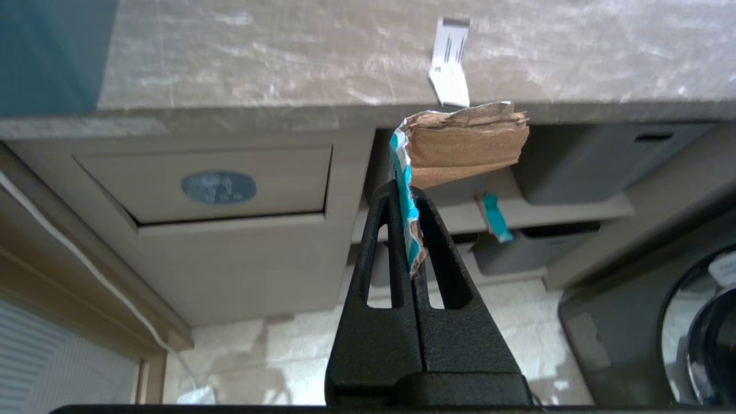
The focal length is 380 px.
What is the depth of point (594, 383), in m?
1.115
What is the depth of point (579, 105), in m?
0.457
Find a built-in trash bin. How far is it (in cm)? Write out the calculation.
Location: (540, 245)
Edge pixels: (475, 257), (583, 241)
Size in the image = √((583 - 475)² + (257 - 241)²) = 109 px
Physical size ≈ 31.6 cm
Distance from the camera = focal length · physical size / size in the image = 380 · 31.6 / 109 = 110.2 cm
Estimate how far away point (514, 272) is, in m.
1.238
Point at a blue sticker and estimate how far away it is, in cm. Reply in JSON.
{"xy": [213, 187], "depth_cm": 54.8}
